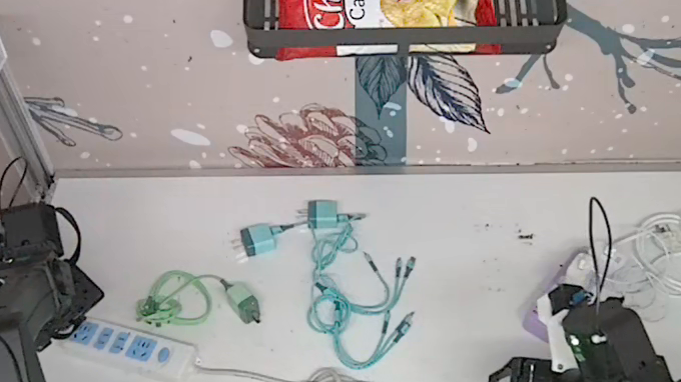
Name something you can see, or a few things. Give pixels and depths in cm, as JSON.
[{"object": "teal charger adapter", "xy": [256, 241], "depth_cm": 111.8}, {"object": "green charger adapter", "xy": [245, 305], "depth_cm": 102.5}]
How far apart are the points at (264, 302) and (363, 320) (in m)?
0.145
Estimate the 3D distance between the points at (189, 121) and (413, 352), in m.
0.541
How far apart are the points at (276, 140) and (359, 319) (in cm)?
37.4
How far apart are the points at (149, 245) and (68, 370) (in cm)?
24.0
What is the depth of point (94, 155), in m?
1.271
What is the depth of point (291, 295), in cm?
105.6
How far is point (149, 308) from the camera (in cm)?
105.1
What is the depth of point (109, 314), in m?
1.062
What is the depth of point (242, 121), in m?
1.231
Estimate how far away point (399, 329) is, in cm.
103.7
